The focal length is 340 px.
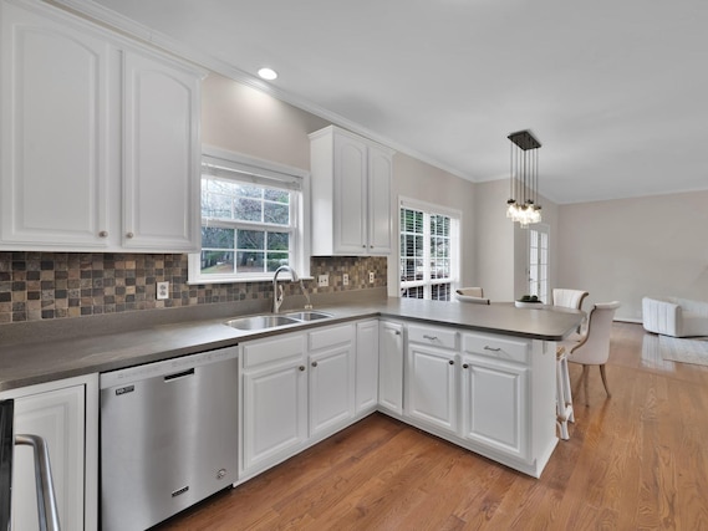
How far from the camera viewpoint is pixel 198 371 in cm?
171

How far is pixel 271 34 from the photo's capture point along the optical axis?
209cm

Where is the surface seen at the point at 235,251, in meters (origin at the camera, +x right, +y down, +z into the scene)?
(-0.86, -0.10, 2.60)

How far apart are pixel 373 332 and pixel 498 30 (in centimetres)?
212

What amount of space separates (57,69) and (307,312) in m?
1.89

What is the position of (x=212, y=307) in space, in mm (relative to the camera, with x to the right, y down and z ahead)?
(-957, 288, 2400)

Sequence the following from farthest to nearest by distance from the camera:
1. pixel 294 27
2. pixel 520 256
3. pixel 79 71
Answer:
1. pixel 520 256
2. pixel 294 27
3. pixel 79 71

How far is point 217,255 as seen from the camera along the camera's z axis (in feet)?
8.16

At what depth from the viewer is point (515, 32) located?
77.9 inches

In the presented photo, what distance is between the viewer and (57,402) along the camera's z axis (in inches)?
52.7

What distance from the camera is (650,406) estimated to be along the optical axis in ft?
9.40

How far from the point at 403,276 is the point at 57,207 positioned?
3.23m

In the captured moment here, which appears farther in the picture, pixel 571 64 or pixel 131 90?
pixel 571 64

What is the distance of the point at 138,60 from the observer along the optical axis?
1.80 m

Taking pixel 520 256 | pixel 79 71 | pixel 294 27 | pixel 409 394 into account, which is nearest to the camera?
pixel 79 71

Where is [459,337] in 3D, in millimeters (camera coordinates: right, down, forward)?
(691, 468, 2199)

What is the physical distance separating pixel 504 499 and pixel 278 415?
1.32 meters

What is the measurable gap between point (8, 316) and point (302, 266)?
68.5 inches

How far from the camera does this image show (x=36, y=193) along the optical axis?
5.04 feet

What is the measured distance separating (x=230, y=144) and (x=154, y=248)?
1.00m

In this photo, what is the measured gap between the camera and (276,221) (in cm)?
284

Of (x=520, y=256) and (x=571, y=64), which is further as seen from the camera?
(x=520, y=256)

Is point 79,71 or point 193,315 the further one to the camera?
point 193,315
